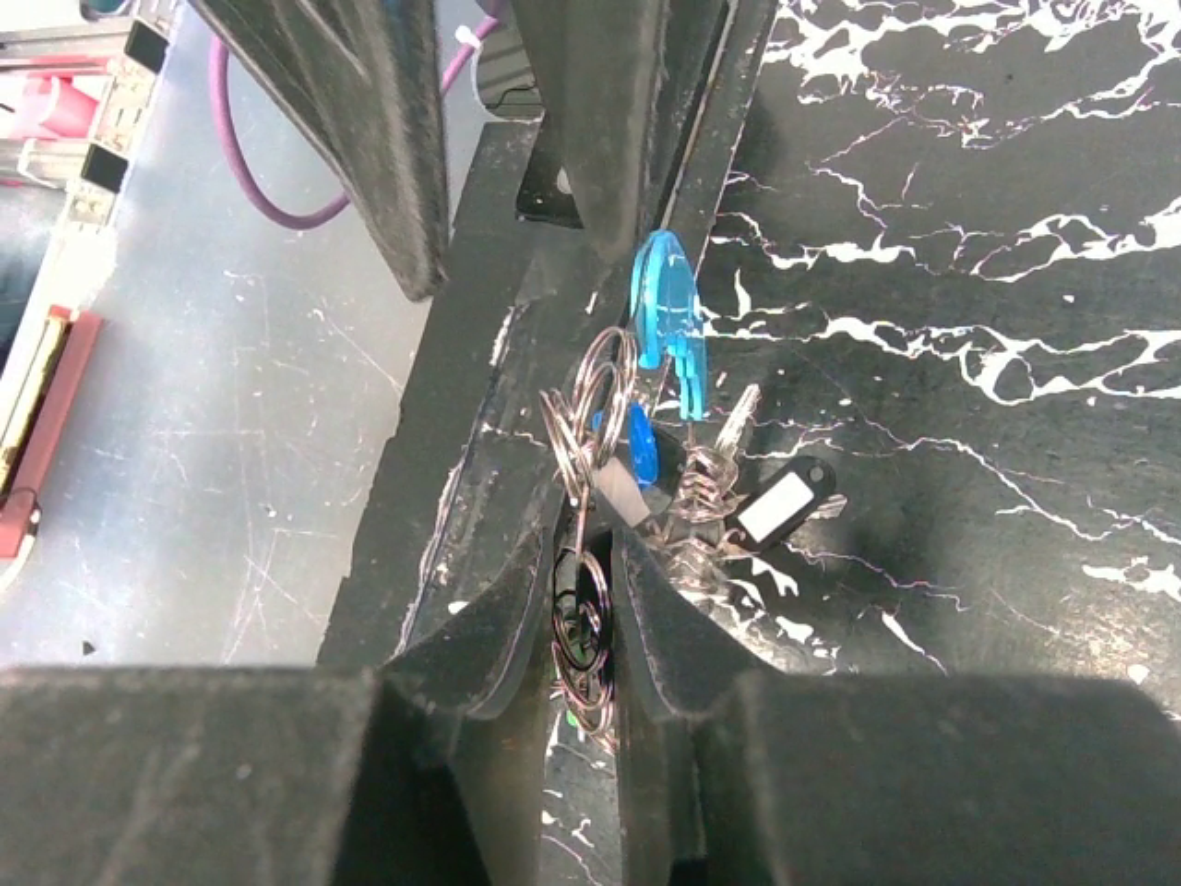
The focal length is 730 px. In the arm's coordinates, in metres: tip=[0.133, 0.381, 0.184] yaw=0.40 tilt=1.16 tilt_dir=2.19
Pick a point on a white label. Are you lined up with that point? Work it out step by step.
White label: at (788, 497)
Going straight down, the gripper lands at: (769, 586)
Offset right in the image ~ 0.011 m
Offset up in the image ~ 0.036 m
Image right, in the arm's axes = (cos(yaw), sin(yaw)) = (cos(0.40), sin(0.40)) = (0.921, 0.389)
Image up, in the arm's axes = (-sin(yaw), cos(yaw)) = (-0.389, 0.921)
Move = offset right * image right + offset up * image up = 0.011 * (0.921, 0.389) + 0.036 * (-0.389, 0.921) = (-0.004, 0.037) m
Target = tip + move = (0.133, 0.381) + (-0.004, 0.037) = (0.129, 0.418) m
Distance to move = sqrt((-0.004)**2 + 0.037**2) = 0.037 m
Lined up (within 0.02 m)? 0.037 >= 0.02, so no
